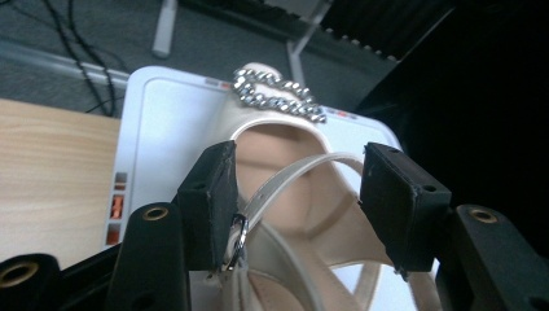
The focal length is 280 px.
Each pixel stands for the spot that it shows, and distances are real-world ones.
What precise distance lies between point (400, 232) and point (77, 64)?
1.316 m

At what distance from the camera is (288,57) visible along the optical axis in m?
1.789

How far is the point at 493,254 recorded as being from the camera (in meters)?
0.055

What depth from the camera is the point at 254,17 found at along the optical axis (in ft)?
6.100

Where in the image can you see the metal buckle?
(236,236)

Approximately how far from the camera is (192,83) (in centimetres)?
19.3

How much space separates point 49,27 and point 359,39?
6.510 feet

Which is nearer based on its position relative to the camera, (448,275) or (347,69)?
(448,275)

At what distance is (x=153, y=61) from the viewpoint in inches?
49.25

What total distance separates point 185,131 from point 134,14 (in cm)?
150.6

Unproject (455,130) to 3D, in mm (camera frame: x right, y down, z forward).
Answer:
(644, -91, 997)

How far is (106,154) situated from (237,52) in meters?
1.386

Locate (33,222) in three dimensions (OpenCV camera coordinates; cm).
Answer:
(-21.9, 6.0, 25.3)

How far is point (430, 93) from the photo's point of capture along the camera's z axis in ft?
3.697

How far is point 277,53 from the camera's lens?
1759mm

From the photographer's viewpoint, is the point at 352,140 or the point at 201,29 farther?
the point at 201,29

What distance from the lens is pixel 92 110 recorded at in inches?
39.08

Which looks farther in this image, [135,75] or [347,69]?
[347,69]
